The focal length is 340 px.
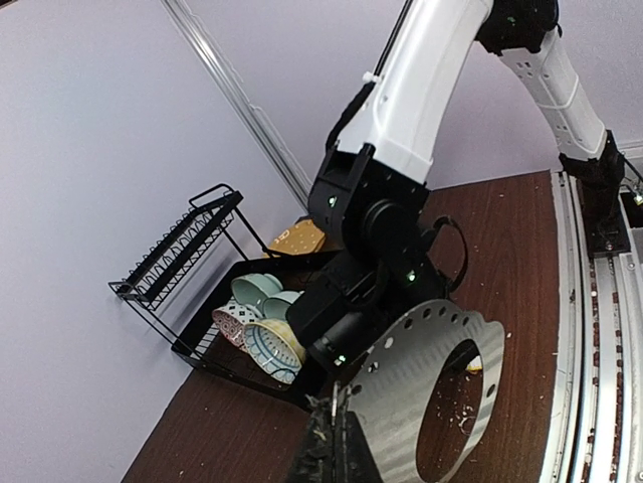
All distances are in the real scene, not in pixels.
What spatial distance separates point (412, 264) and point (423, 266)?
0.018 m

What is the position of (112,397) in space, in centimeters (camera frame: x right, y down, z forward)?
(-44.9, 30.0, 54.7)

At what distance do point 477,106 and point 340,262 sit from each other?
509 millimetres

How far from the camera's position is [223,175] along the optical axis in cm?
82.2

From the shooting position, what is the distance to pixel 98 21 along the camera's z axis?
21.44 inches

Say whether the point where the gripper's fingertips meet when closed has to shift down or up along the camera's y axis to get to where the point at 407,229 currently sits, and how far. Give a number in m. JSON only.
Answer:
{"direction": "up", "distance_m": 0.066}

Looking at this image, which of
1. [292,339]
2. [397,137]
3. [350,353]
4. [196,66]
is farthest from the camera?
[196,66]

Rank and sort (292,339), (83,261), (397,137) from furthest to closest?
(83,261) → (292,339) → (397,137)

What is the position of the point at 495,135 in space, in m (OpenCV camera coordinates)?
(0.331, -0.233, 0.600)

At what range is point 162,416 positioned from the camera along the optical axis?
2.033ft

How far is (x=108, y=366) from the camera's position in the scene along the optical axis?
554 millimetres

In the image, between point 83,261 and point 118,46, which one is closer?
point 83,261

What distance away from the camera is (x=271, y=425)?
0.473m

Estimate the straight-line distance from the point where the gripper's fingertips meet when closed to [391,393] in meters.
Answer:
0.031

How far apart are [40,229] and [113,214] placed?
0.161 m

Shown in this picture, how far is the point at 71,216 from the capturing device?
0.529m

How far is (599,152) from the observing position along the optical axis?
0.324 meters

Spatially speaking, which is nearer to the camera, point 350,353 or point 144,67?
point 350,353

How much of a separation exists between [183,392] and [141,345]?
138 millimetres

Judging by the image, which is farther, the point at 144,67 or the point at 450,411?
the point at 144,67

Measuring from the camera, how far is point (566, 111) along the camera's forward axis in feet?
0.966

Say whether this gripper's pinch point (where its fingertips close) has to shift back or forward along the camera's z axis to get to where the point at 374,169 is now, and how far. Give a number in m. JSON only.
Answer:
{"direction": "forward", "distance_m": 0.112}

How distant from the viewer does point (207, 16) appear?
2.303 ft

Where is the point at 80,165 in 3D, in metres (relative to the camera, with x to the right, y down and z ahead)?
(-0.512, -0.174, 0.545)

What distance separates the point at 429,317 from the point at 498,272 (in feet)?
1.378

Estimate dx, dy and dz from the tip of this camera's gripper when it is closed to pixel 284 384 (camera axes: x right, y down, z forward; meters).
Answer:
(-0.077, 0.166, 0.427)

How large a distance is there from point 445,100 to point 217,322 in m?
0.557
